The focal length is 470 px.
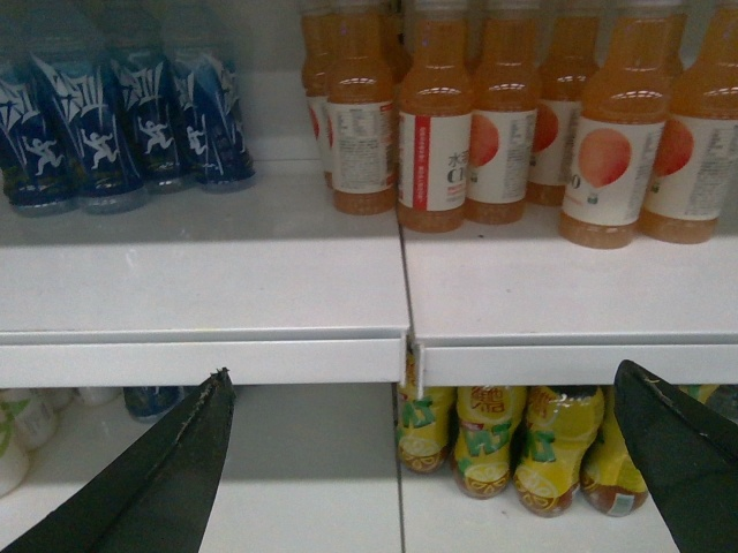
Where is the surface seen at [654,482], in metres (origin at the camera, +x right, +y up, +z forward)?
(0.053, -0.038, 0.089)

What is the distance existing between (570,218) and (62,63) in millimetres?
464

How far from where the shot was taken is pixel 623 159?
350 millimetres

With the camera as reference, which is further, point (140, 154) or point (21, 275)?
point (140, 154)

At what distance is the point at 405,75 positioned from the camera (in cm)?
38.0

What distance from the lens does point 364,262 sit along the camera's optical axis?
371mm

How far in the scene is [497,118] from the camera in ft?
1.269

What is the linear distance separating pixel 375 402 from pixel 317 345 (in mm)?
376

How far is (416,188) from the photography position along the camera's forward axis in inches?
15.97

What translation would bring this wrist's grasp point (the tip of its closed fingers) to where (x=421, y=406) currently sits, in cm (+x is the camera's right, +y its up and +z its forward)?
(3.4, -9.9, 37.7)

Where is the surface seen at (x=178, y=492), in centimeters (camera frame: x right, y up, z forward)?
(-3.3, -3.4, 7.5)

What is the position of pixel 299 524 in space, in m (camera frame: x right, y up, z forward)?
(-0.087, -0.256, 0.496)

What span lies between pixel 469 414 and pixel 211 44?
1.444 ft

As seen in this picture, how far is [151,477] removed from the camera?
0.068 meters

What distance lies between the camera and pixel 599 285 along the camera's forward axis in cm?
34.7

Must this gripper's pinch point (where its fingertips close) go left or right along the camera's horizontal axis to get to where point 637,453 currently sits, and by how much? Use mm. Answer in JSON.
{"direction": "right", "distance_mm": 44}

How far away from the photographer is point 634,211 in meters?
0.377

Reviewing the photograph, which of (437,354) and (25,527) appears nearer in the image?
(437,354)

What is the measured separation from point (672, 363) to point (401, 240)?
0.229 m

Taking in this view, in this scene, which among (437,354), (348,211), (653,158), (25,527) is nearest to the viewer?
(437,354)

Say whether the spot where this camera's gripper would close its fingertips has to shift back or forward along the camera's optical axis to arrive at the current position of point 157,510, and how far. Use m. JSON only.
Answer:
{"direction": "back", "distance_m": 0.031}

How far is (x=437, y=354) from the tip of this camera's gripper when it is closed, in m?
0.201

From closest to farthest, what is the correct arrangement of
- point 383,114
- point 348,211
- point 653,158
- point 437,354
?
point 437,354, point 653,158, point 383,114, point 348,211

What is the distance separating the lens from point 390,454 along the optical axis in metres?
0.567

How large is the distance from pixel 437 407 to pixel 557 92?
1.066 feet

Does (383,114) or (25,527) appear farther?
(25,527)

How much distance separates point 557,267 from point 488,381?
12.3 cm
